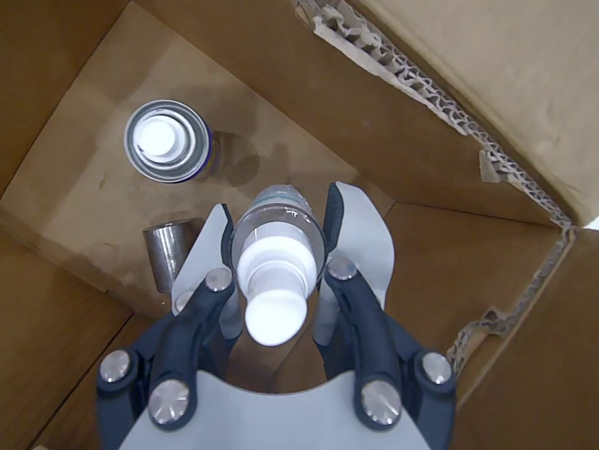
Who's farther from the camera here, the small metal cylinder at 169,250 or the spray can at 167,146? Answer in a sentence. I'd go with the small metal cylinder.
How wide is the spray can at 167,146, so I know how far to open the claw? Use centimeters. Answer in a sentence. It measures about 4.5 cm.
How long would a straight line from the spray can at 167,146 to the small metal cylinder at 169,250 be? Use centimeters. Tell me briefly. Approximately 10.7 cm.
